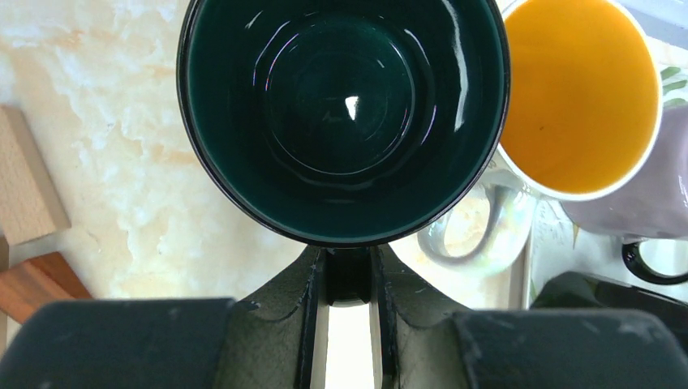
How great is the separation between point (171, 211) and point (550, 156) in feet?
0.753

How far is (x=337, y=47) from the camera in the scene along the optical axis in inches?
4.85

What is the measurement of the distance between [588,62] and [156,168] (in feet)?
0.814

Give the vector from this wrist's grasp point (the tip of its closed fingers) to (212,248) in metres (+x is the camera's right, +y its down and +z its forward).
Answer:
(-0.089, 0.016, 0.077)

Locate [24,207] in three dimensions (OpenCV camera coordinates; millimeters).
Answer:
(-181, 7, 193)

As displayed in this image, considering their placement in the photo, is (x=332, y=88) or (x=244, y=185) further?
(x=332, y=88)

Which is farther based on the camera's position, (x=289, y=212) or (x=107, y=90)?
(x=107, y=90)

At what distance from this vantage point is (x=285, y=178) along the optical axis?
119 millimetres

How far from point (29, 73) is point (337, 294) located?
23.0cm

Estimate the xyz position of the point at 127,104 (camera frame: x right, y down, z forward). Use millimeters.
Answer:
(-138, -56, 216)

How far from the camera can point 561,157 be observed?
0.614 ft

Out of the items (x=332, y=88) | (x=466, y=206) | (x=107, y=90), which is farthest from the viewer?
(x=466, y=206)

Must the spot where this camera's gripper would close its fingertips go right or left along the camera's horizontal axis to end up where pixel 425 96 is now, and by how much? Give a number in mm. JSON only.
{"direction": "right", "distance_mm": 27}

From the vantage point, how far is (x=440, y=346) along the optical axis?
47mm

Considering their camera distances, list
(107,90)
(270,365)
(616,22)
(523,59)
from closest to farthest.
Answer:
(270,365)
(616,22)
(523,59)
(107,90)

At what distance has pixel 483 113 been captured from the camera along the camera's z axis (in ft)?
0.344

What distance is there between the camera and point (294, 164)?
0.126m

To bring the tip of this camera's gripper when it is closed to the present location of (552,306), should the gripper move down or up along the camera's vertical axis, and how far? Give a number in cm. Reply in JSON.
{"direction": "down", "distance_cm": 6.2}

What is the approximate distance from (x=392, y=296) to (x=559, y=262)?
243 millimetres

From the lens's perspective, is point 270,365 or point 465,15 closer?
point 270,365

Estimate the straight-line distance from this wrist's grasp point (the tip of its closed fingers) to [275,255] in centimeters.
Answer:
10.1

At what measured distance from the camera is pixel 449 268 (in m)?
0.171

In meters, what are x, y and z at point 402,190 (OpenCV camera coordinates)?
(0.018, -0.002, 0.118)

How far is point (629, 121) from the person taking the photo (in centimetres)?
15.6

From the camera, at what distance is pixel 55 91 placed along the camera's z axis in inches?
8.20

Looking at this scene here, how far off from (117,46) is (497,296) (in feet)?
1.024

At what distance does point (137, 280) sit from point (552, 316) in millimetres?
243
